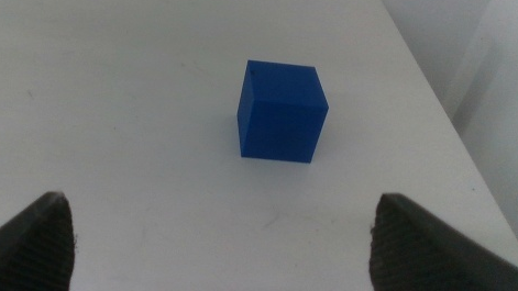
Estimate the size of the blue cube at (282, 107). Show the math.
Actual size: about 7.0 cm
Edges: (277, 160), (287, 65)
Size in the image = sqrt((287 - 277)^2 + (160 - 65)^2) = 96 px
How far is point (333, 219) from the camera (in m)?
0.324
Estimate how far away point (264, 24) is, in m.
0.543
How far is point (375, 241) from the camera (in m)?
0.117
